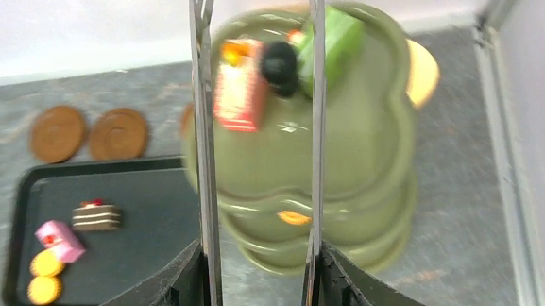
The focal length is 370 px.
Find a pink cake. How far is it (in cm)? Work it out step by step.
Position in the image: (54, 234)
Opposite edges: (43, 224), (77, 258)
Size in pixels = √((77 - 43)² + (258 - 224)²) = 48 px
Real size ≈ 7.4 cm
Depth = focal length · real size / size in pixels = 370 · 7.4 / 48 = 57.0 cm
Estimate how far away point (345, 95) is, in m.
0.29
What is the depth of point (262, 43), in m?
0.31
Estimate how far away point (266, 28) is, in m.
0.32
